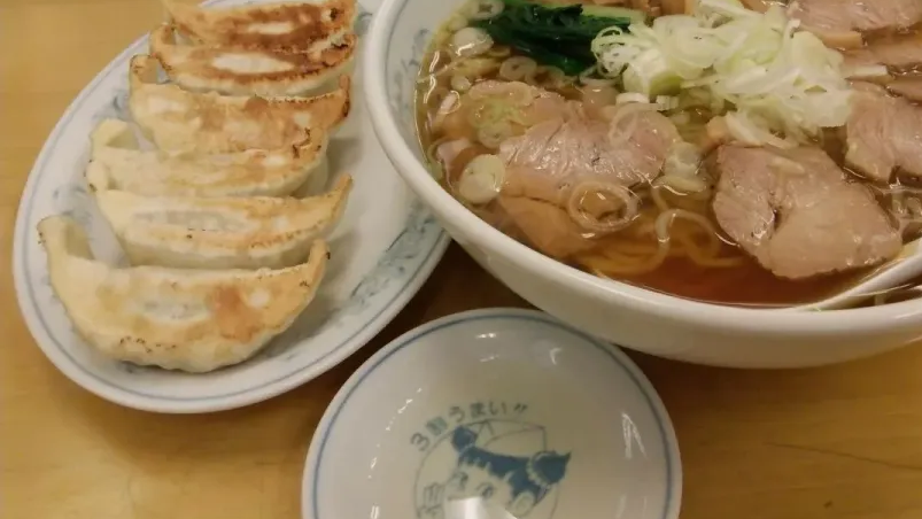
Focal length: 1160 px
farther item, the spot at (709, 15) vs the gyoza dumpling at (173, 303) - the spot at (709, 15)
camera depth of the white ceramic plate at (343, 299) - 39.1 cm
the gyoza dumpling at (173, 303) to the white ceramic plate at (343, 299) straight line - 5.5 cm
